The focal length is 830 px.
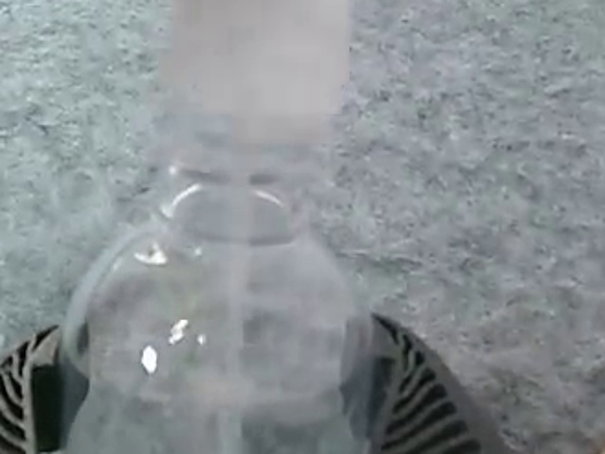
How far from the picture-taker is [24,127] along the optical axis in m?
0.26

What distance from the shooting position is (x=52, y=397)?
0.393 ft

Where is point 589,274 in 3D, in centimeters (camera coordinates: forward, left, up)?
(25.2, -8.4, -1.4)

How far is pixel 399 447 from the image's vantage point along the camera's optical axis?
0.10 metres

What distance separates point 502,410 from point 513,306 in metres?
0.03

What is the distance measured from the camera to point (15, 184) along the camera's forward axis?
24.7 centimetres

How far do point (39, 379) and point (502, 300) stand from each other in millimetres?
157

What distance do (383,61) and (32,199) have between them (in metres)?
0.13

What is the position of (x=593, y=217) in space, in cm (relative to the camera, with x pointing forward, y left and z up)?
(26.5, -9.0, 0.3)

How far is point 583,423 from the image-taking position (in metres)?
0.23

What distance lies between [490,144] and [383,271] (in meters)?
0.07

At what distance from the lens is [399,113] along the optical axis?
28.2 cm

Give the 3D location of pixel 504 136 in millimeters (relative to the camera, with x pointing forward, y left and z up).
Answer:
(281, -68, 30)

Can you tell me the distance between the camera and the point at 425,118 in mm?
282

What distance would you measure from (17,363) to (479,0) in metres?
0.26

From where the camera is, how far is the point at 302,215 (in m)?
0.25

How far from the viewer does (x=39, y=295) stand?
22.7 centimetres

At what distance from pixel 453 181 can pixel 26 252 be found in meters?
0.13
